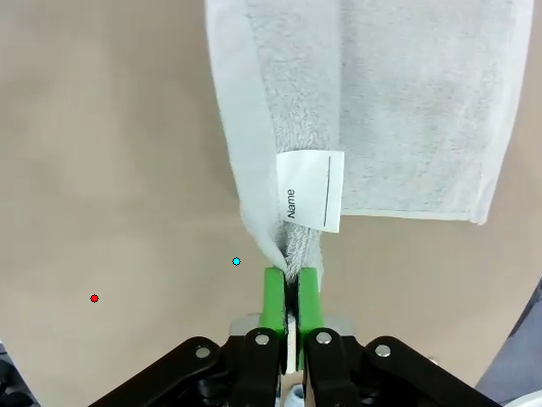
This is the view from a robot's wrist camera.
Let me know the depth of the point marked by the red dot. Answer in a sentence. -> The estimated depth of the point marked by the red dot from the camera is 30.3 cm.
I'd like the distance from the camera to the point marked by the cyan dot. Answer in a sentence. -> The point marked by the cyan dot has a depth from the camera of 28.5 cm.
